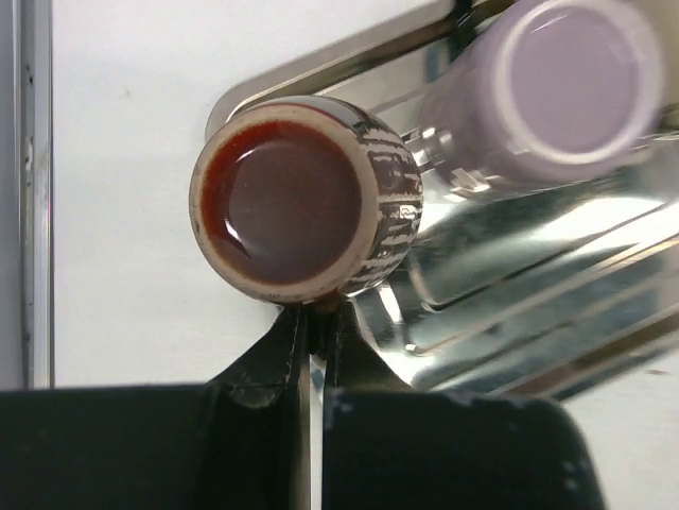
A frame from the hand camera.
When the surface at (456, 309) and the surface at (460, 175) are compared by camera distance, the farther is the surface at (456, 309).
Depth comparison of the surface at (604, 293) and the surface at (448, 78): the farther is the surface at (604, 293).
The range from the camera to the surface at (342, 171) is 10.2 centimetres.
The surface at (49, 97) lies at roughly 24.7 centimetres from the camera.
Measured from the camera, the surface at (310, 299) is 10.6 centimetres away.
